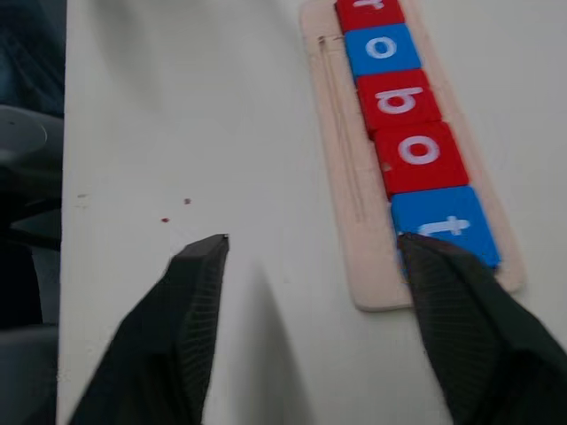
[request] which way does the red block at column 418, row 155 move in the image to get to the wooden tray at column 378, row 288, up or down?
Options: down | up
[reply] down
[request] Is the width of the red block at column 418, row 155 smaller than 6.2 cm?
Options: Yes | No
[reply] Yes
[request] the spot where the wooden tray at column 378, row 288 is: what camera-relative move (left/right, up/down, forward/back) gets the blue block at column 446, row 214 there?
Options: left by 2.6 cm, up by 2.9 cm and forward by 0.1 cm | right by 2.6 cm, down by 2.9 cm and forward by 0.1 cm | right by 2.6 cm, up by 2.9 cm and forward by 0.1 cm | left by 2.6 cm, down by 2.9 cm and forward by 0.1 cm
[reply] left by 2.6 cm, down by 2.9 cm and forward by 0.1 cm
[request] Which horizontal direction should the red block at column 418, row 155 be moved so that it is in the centre of the image, not off to one side?
Options: left | right
[reply] left
